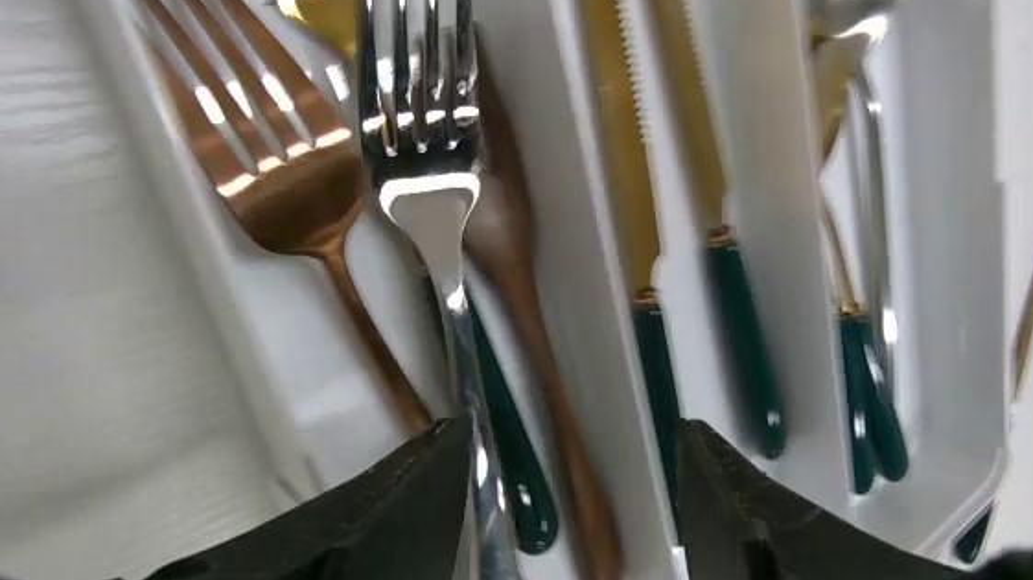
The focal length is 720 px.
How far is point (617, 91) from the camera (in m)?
0.19
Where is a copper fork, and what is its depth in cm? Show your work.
Pixel: (297, 197)
Opposite edges: (236, 217), (351, 137)
Size in the image = √((351 - 236)² + (217 - 137)²) = 140 px
Physical size ≈ 2.8 cm
Depth = focal length × physical size / size in the image = 720 × 2.8 / 140 = 14.4 cm
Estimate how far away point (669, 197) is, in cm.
21.5
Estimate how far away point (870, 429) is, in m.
0.29
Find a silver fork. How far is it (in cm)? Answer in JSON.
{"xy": [418, 87], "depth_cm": 16.0}
